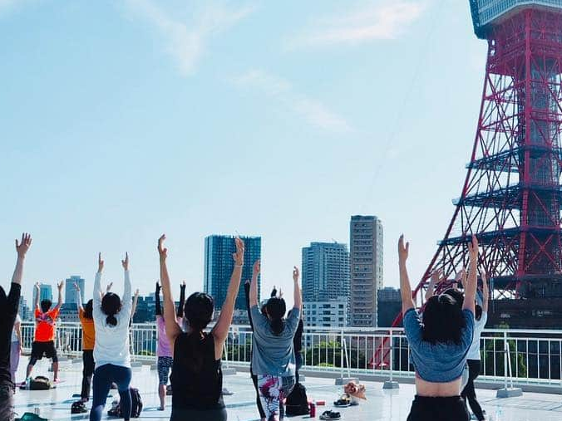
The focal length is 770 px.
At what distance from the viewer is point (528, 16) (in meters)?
53.8

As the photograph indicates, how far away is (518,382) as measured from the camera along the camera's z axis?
1463 cm

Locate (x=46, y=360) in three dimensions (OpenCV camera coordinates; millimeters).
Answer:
(-6304, 4036, 20557)

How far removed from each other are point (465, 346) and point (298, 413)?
22.0ft

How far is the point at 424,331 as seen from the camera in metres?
4.75

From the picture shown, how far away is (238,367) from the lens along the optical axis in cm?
1882

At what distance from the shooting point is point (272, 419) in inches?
299

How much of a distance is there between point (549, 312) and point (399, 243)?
44768 millimetres

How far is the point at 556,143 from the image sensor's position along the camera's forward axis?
52.2 m

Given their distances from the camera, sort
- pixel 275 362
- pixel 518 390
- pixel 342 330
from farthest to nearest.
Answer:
pixel 342 330 > pixel 518 390 > pixel 275 362

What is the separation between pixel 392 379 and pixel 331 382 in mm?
1466

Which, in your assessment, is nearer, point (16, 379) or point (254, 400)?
point (254, 400)

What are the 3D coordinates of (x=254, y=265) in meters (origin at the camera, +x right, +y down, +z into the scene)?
(-0.26, 0.55, 7.69)

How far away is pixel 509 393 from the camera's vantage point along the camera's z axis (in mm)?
13705

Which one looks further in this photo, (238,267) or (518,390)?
(518,390)

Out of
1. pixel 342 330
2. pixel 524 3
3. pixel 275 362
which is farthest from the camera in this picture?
pixel 524 3

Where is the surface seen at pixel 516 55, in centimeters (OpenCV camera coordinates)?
(1661, -1097, 5438)

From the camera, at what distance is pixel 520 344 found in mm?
50748

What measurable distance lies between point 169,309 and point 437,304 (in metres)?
1.73

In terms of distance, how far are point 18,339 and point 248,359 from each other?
748 centimetres

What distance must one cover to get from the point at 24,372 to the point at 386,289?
196ft

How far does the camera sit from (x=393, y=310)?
59908mm
